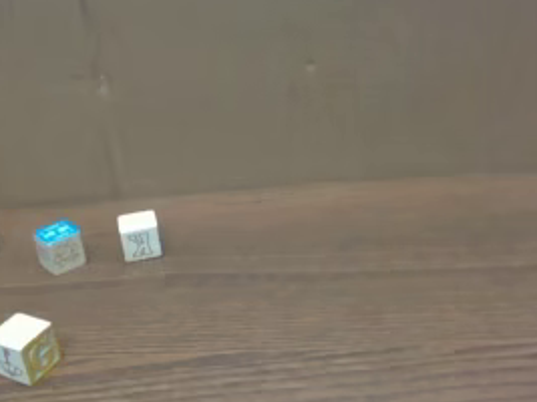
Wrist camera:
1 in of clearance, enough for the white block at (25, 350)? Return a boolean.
false
